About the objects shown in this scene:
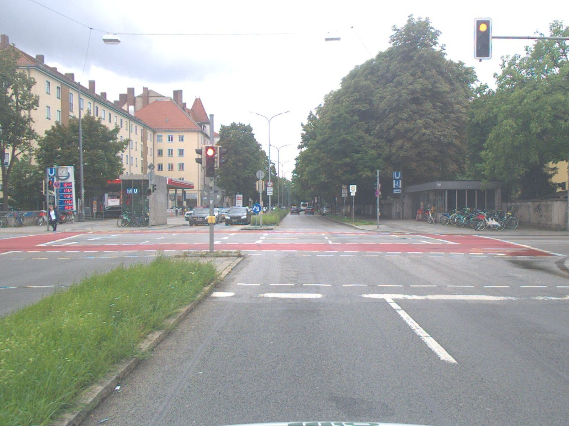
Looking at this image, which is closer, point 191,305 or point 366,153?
point 191,305

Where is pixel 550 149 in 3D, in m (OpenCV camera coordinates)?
(16.38, -3.70, 34.83)

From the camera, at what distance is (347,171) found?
57.5 m

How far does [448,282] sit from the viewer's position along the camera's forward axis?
37.7ft

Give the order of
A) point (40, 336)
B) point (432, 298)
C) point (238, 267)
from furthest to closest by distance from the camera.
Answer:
1. point (238, 267)
2. point (432, 298)
3. point (40, 336)

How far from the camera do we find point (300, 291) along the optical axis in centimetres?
1031

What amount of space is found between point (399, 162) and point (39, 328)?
56057 mm

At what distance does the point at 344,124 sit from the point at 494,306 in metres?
46.5

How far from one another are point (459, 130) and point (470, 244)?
35.1m

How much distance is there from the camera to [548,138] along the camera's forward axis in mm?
39190

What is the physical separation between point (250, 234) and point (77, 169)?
34.2 m

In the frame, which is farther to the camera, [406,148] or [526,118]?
[406,148]

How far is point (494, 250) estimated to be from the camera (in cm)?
1936

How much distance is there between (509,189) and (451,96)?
15969mm

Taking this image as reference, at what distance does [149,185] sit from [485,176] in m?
26.3

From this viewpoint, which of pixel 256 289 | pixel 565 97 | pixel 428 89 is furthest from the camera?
pixel 428 89

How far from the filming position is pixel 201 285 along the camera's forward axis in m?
9.28

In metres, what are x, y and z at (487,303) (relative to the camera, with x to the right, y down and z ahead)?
(3.22, 1.37, 9.03)

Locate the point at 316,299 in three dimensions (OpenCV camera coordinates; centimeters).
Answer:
(52, 134, 938)

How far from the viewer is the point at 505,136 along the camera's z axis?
110 ft

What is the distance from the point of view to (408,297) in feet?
31.3

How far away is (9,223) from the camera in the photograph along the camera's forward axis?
40.4 m

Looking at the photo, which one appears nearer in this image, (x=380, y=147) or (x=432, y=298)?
(x=432, y=298)
